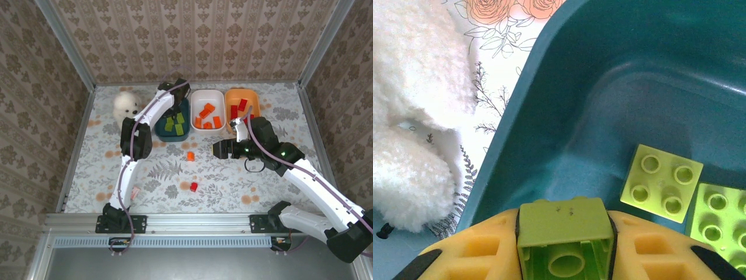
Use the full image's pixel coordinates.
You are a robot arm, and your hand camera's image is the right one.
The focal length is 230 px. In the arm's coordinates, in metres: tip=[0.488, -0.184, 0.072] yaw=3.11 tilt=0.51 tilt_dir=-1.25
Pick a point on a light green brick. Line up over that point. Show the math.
Light green brick: pixel (564, 225)
Where the gripper would land: (566, 223)
Offset right in the image ≈ 0.002 m
Offset up in the image ≈ 0.005 m
Image right, in the arm's axes = (cos(yaw), sin(yaw)) = (cos(3.11), sin(3.11)) = (-1.000, 0.032)
Image up, in the arm's axes = (-sin(yaw), cos(yaw)) = (-0.032, -1.000)
Move = offset right × image right + offset up × image up = 0.002 × (-1.000, 0.032) + 0.005 × (-0.032, -1.000) = (-0.002, -0.005) m
Target = tip + move = (0.488, -0.184) + (-0.002, -0.005) = (0.486, -0.189) m
Length of the move = √((-0.002)² + (-0.005)²) = 0.005 m
Already lined up (within 0.02 m)? 0.005 < 0.02, so yes
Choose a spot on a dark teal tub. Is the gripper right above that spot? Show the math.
Dark teal tub: pixel (635, 105)
Where the gripper would land: (566, 223)
Offset right in the image ≈ 0.033 m
Offset up in the image ≈ 0.055 m
Image right, in the arm's axes = (cos(yaw), sin(yaw)) = (cos(3.11), sin(3.11)) = (-1.000, 0.032)
Image up, in the arm's axes = (-sin(yaw), cos(yaw)) = (-0.032, -1.000)
Move = offset right × image right + offset up × image up = 0.033 × (-1.000, 0.032) + 0.055 × (-0.032, -1.000) = (-0.035, -0.054) m
Target = tip + move = (0.488, -0.184) + (-0.035, -0.054) = (0.453, -0.238) m
Length of the move = √((-0.035)² + (-0.054)²) = 0.064 m
Lined up (within 0.02 m)? 0.064 ≥ 0.02, so no
